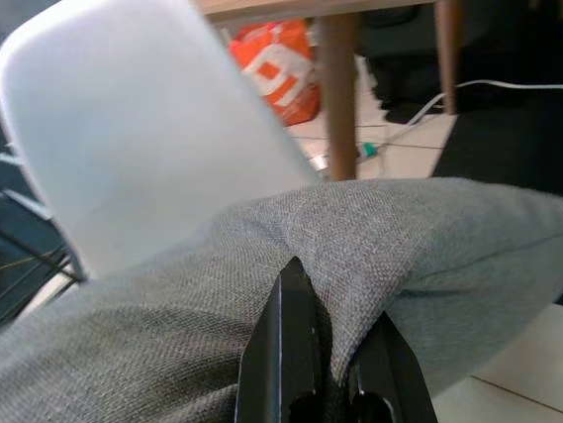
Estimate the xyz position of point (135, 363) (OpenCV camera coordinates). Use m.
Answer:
(-0.031, 0.032, 0.083)

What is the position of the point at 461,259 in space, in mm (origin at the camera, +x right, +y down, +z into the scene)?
(47, 12, 104)

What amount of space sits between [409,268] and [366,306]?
0.58 inches

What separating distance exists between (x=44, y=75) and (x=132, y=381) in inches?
15.56

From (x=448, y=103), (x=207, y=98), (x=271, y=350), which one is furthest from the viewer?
(x=448, y=103)

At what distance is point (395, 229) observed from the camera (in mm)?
93

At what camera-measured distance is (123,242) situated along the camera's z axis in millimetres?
455

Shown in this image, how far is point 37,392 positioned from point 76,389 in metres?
0.01

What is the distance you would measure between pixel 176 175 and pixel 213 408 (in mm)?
349

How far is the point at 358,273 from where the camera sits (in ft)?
0.27

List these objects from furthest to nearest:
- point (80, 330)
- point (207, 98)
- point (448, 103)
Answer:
point (448, 103) > point (207, 98) > point (80, 330)

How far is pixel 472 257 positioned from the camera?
0.11 metres

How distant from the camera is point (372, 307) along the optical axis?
0.08 meters

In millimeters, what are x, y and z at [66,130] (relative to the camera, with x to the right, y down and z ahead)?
(-217, -82, 405)

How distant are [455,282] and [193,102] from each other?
12.15 inches

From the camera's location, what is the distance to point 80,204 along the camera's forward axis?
441 millimetres

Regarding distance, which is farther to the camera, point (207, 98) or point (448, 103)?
point (448, 103)

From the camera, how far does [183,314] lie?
0.330 ft

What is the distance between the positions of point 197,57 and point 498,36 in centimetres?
93.0

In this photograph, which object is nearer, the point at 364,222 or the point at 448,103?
the point at 364,222

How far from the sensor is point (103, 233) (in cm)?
45.5

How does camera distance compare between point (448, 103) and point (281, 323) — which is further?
point (448, 103)

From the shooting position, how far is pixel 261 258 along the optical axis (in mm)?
118
